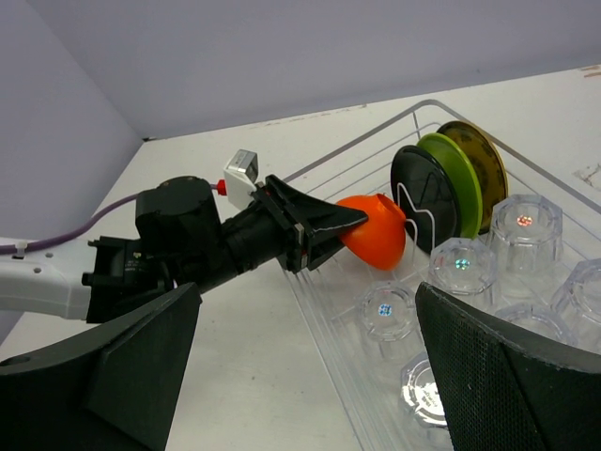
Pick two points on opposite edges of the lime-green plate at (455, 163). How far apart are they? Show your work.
Actual size ≈ 12.3 cm
Edges: (434, 134), (480, 228)
Apparent size = √((480 − 434)² + (228 − 134)²) = 105 px
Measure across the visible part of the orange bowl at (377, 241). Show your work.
Actual size ≈ 8.5 cm
Edges: (370, 196), (374, 266)
Apparent size = √((374 − 370)² + (266 − 196)²) = 70 px
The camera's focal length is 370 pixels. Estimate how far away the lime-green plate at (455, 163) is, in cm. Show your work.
Depth = focal length × actual size / apparent size = 370 × 12.3 / 105 = 43.3 cm
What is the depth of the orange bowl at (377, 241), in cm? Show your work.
Depth = focal length × actual size / apparent size = 370 × 8.5 / 70 = 44.9 cm
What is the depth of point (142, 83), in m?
0.933
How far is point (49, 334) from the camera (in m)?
0.690
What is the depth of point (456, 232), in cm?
42.5
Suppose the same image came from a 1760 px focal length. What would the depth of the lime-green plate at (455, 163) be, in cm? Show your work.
Depth = focal length × actual size / apparent size = 1760 × 12.3 / 105 = 206.2 cm
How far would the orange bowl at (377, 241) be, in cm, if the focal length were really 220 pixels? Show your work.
Depth = focal length × actual size / apparent size = 220 × 8.5 / 70 = 26.7 cm
